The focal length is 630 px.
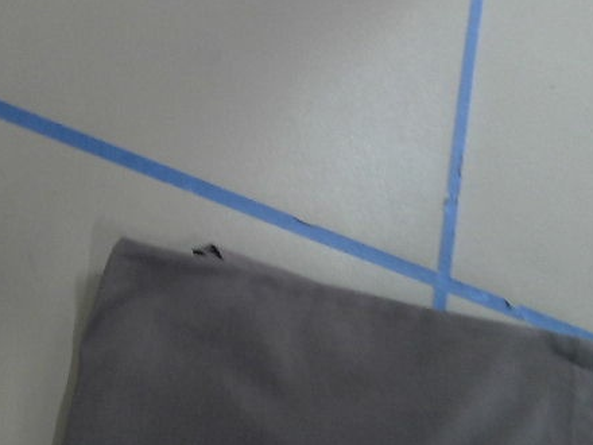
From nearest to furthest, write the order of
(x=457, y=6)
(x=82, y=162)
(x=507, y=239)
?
(x=82, y=162) < (x=507, y=239) < (x=457, y=6)

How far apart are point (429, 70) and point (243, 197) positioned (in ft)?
0.59

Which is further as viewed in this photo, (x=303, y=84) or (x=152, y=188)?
(x=303, y=84)

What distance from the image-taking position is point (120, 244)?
0.33 m

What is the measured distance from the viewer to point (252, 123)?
0.39 meters

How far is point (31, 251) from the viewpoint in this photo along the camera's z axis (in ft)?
1.02

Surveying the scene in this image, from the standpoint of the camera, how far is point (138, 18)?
1.253ft

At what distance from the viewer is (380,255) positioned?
390mm

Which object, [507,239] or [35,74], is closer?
[35,74]

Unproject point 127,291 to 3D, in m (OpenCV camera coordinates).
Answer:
(-0.088, 0.036, 0.321)

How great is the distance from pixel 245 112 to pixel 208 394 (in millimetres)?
171

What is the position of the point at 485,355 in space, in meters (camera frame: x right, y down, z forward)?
(0.116, 0.082, 0.393)

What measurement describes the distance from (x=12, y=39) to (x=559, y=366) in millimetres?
387

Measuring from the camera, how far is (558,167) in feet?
1.55

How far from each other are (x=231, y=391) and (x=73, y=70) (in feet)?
0.66

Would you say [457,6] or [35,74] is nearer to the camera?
[35,74]

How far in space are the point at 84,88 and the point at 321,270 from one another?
0.17 m

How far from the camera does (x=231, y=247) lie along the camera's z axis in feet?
1.16

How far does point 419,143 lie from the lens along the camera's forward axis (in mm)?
432

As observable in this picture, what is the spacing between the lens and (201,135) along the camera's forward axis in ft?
1.22

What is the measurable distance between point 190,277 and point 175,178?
0.06m

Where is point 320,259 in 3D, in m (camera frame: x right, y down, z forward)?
(0.014, 0.022, 0.373)

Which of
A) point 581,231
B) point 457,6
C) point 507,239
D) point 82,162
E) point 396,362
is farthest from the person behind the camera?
point 457,6
